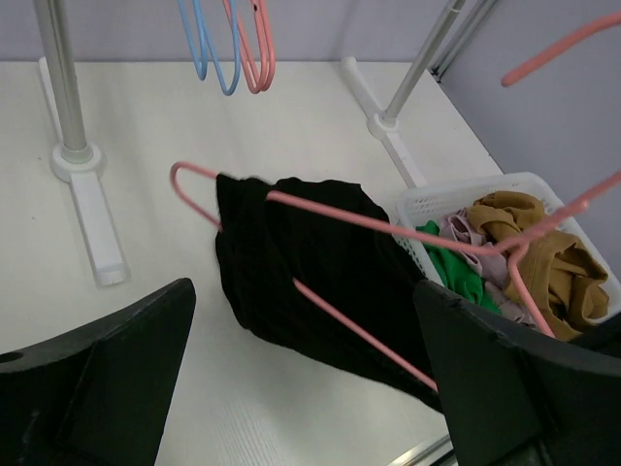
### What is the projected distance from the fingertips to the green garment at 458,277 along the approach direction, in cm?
20.7 centimetres ahead.

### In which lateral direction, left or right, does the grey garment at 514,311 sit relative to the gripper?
Right for the grey garment at 514,311.

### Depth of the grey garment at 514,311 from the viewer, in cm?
49.1 centimetres.

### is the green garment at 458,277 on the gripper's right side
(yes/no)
Yes

